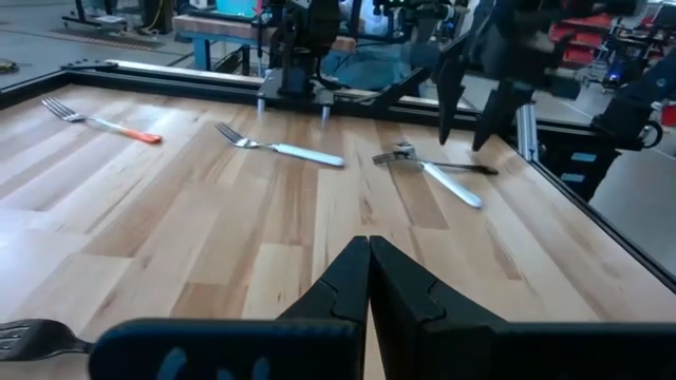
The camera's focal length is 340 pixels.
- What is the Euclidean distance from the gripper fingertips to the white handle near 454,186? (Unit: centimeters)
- ~32.3 centimeters
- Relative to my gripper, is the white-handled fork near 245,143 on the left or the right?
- Left
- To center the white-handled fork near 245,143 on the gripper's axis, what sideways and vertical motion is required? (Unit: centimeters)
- Left: 13.4 centimeters and down: 3.5 centimeters
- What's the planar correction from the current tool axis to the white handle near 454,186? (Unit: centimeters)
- Right: 12.5 centimeters and down: 7.6 centimeters
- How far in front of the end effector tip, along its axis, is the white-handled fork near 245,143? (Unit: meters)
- ~0.341 meters
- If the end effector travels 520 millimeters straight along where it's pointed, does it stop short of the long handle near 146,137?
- Nope
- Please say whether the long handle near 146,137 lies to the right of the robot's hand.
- Nope
